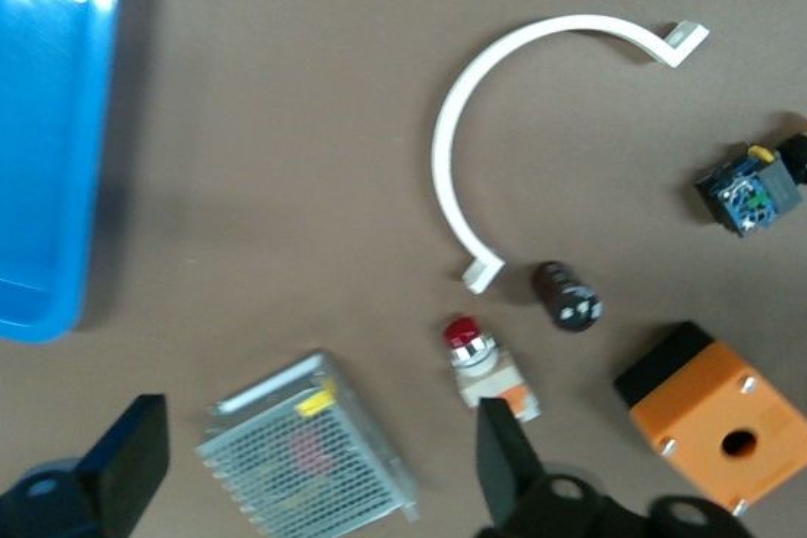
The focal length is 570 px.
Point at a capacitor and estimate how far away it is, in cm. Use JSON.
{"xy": [573, 305], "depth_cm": 33.1}
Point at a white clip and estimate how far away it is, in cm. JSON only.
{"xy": [670, 50], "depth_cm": 31.3}
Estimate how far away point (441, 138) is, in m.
0.33
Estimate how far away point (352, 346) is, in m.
0.40
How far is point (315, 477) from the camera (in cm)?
38.1
